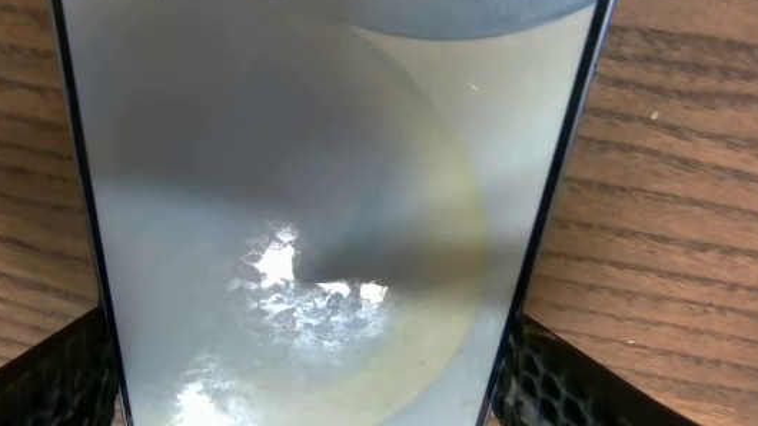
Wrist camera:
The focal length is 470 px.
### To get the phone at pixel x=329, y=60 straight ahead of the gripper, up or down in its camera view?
up

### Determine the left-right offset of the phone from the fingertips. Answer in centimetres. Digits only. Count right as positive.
0.3

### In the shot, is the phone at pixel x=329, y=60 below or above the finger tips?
above

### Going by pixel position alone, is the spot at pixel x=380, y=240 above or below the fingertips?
above

